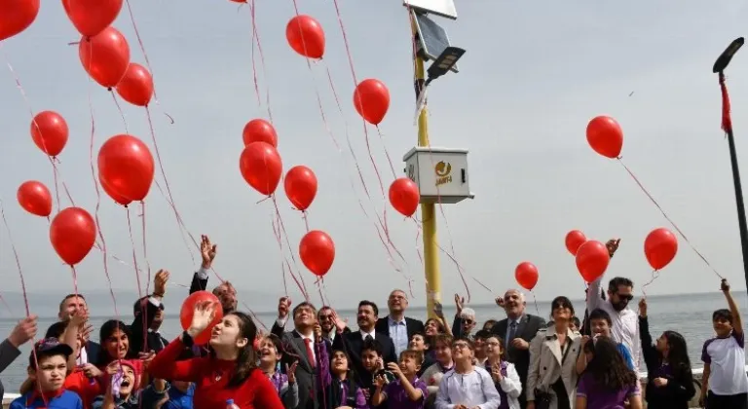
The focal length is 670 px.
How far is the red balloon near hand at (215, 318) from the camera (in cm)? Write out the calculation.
Edges: (201, 290), (200, 345)
Actual size ≈ 34.5 cm
Size in pixels = √((201 − 200)² + (345 − 290)²) = 55 px
Distance = focal length × actual size / size in pixels = 670 × 34.5 / 55 = 420.3 cm
